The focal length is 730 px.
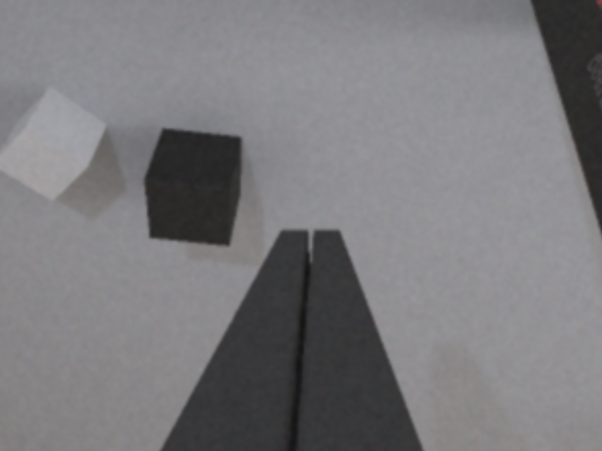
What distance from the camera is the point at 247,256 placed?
38.0cm

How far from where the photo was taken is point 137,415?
0.50 metres

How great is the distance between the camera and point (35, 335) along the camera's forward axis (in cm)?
44.5

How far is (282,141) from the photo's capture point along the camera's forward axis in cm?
32.3

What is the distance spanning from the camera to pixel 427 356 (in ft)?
1.41

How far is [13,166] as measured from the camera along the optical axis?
30.8 cm

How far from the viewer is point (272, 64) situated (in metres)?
0.29

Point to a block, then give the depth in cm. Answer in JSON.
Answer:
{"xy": [194, 186], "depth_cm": 29.9}

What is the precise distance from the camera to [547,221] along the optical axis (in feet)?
1.13
